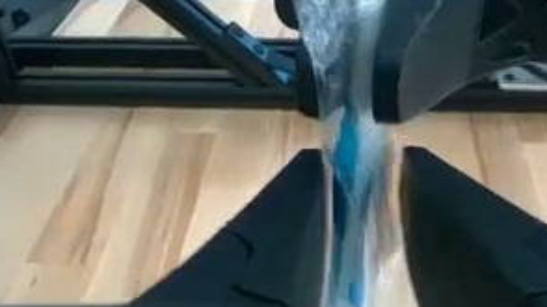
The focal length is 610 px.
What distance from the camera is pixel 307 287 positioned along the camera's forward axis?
7.6 centimetres

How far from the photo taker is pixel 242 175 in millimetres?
410

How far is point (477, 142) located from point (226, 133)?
0.178m

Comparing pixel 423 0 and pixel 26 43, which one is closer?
pixel 423 0

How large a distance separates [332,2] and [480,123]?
370 mm

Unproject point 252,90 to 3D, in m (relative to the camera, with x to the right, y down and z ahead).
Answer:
(-0.015, -0.048, 0.458)

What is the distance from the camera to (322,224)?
0.092m

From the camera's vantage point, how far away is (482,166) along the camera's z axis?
399 mm

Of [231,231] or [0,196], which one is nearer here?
[231,231]

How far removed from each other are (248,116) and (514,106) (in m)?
0.197

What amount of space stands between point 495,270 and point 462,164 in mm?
349

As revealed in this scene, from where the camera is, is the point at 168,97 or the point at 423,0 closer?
the point at 423,0

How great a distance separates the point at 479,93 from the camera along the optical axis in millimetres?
430

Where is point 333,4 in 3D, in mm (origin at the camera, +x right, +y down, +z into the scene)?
(9, -22, 89)

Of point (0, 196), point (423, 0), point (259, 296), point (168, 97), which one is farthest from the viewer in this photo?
point (168, 97)

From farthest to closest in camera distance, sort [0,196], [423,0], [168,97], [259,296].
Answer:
1. [168,97]
2. [0,196]
3. [423,0]
4. [259,296]

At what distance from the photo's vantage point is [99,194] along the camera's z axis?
0.406 meters

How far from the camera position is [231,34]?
0.429 m

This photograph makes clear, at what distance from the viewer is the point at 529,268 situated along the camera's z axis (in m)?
0.065

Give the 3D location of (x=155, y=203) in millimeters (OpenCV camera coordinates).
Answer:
(-74, 31, 397)

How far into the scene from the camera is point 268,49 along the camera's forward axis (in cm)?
45.1

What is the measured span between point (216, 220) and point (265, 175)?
4.7 centimetres

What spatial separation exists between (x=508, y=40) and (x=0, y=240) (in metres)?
0.338
